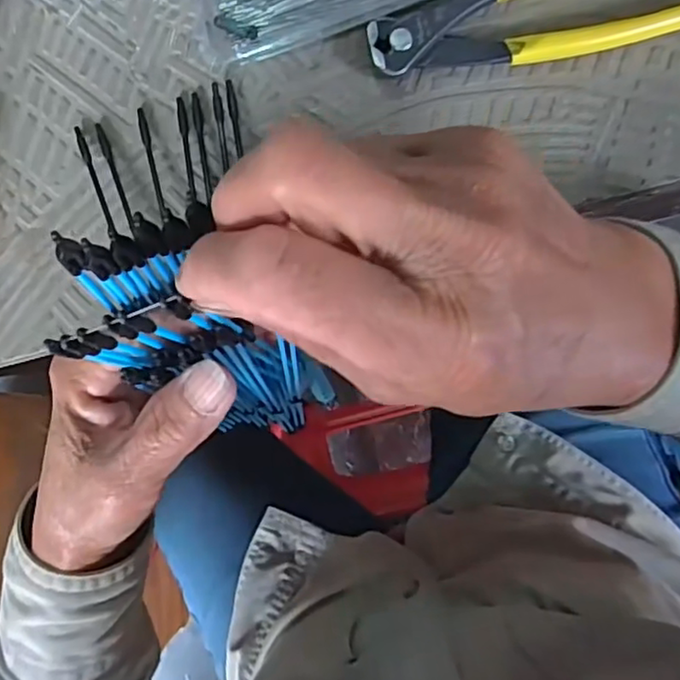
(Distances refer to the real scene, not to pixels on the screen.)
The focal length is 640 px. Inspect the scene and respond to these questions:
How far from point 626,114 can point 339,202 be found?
0.758 feet

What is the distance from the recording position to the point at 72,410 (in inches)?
8.59

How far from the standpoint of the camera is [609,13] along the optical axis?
30.8 centimetres

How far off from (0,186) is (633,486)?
450 millimetres

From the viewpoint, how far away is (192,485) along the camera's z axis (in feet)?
1.778

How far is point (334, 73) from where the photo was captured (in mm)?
308

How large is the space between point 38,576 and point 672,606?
33.0 cm

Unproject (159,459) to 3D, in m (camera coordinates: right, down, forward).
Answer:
(-0.059, 0.038, 0.204)

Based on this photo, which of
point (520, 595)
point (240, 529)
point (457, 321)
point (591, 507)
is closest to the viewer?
point (457, 321)

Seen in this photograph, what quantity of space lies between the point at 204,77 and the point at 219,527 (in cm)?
36.0

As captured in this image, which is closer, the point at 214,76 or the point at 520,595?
the point at 214,76

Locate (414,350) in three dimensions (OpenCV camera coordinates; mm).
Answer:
(15, 2, 138)

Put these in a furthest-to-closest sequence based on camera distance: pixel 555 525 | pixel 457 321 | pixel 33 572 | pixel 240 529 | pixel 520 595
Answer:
pixel 240 529, pixel 555 525, pixel 520 595, pixel 33 572, pixel 457 321

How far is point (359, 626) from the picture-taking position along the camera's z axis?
15.30 inches

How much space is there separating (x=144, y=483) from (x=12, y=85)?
0.232 meters

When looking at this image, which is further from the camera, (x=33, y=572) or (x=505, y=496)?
(x=505, y=496)

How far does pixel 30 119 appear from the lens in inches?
12.10

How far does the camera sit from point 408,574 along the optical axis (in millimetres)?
411

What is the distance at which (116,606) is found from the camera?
0.854 ft

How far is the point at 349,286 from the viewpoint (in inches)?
5.28

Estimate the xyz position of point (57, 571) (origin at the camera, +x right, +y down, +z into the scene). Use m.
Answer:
(-0.107, 0.087, 0.238)

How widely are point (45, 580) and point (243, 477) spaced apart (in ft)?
0.946

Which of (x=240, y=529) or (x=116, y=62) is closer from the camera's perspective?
(x=116, y=62)
